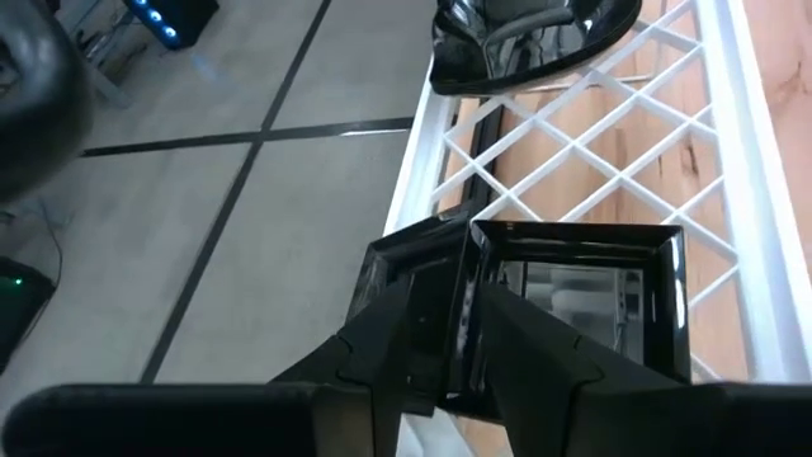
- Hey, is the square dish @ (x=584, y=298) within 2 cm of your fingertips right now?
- no
